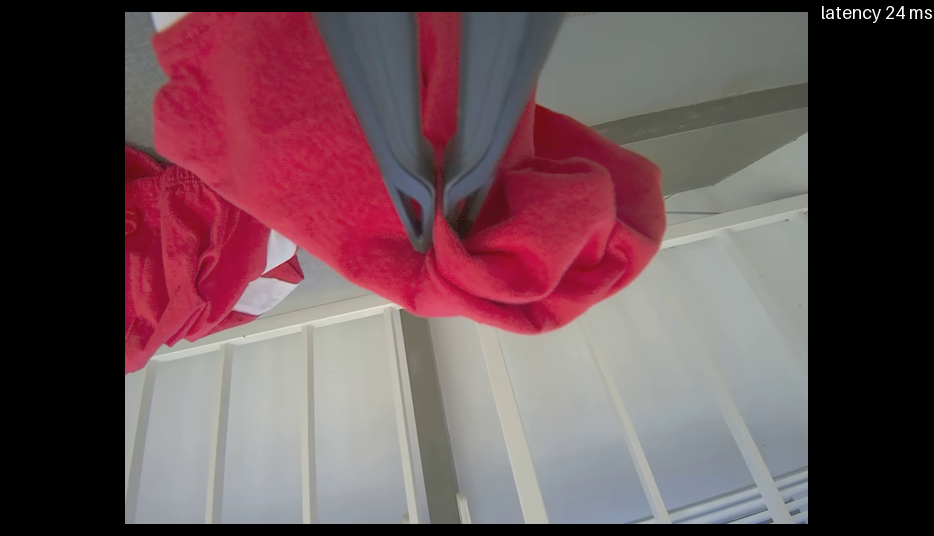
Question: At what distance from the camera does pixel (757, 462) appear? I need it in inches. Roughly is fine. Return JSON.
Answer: {"result_in": 23}

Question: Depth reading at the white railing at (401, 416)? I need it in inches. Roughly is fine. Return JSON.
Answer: {"result_in": 26}

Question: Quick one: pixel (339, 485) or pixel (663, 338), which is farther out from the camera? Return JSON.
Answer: {"result": "pixel (663, 338)"}

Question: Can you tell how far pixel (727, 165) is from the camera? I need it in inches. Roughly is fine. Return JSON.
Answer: {"result_in": 35}

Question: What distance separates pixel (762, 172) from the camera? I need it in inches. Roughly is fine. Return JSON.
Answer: {"result_in": 36}

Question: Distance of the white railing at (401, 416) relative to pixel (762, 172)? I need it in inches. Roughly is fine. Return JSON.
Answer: {"result_in": 42}

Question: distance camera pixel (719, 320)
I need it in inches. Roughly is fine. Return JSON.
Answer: {"result_in": 36}

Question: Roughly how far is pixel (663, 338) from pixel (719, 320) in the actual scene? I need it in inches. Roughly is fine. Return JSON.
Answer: {"result_in": 6}

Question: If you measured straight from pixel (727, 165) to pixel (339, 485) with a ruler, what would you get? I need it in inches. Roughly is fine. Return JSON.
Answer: {"result_in": 49}

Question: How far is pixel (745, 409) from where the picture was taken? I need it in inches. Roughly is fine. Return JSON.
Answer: {"result_in": 32}

